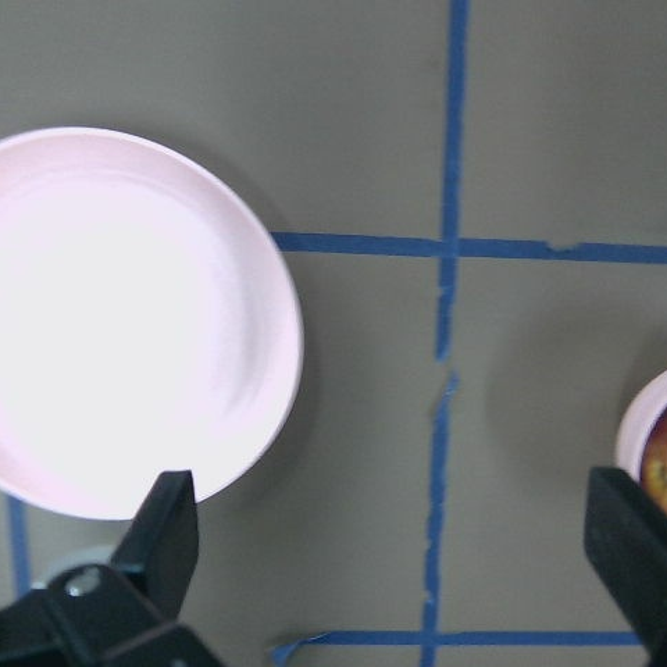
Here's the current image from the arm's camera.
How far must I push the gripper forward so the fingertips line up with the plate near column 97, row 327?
18.2 centimeters.

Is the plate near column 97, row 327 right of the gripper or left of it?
Left.

